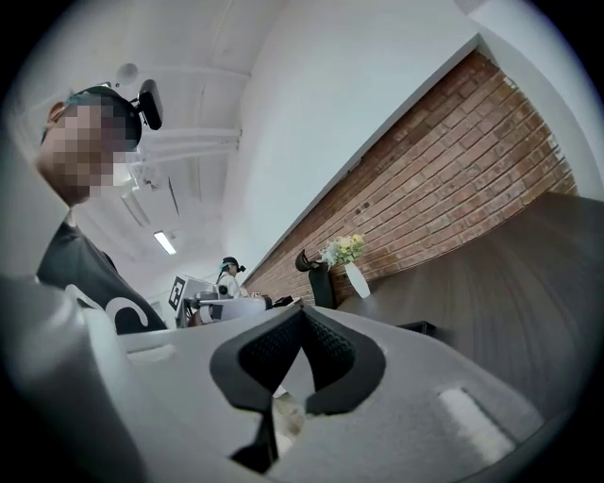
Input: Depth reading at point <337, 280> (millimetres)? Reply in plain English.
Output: Close to 1160 mm.
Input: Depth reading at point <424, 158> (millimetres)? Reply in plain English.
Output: Close to 492 mm.
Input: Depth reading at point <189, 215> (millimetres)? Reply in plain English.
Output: Close to 2620 mm.
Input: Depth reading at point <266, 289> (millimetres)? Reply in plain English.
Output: Close to 2625 mm.
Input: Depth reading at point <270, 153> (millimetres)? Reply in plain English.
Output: Close to 1114 mm.
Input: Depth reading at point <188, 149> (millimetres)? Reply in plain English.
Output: Close to 1194 mm.
